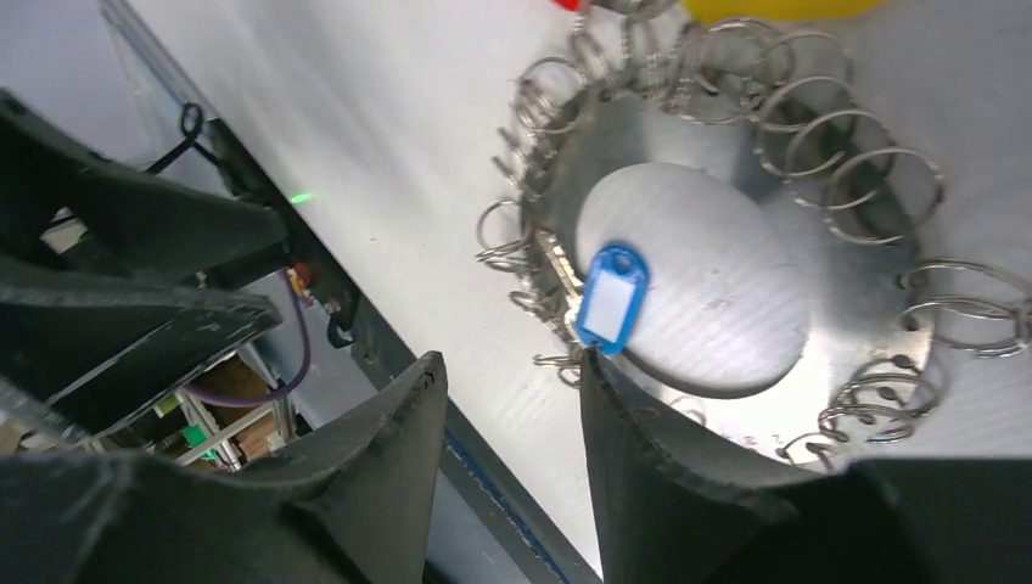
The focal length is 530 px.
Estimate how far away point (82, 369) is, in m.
0.184
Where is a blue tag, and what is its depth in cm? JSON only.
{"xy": [617, 274], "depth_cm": 18.6}
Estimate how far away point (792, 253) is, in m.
0.140
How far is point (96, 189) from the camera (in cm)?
22.7
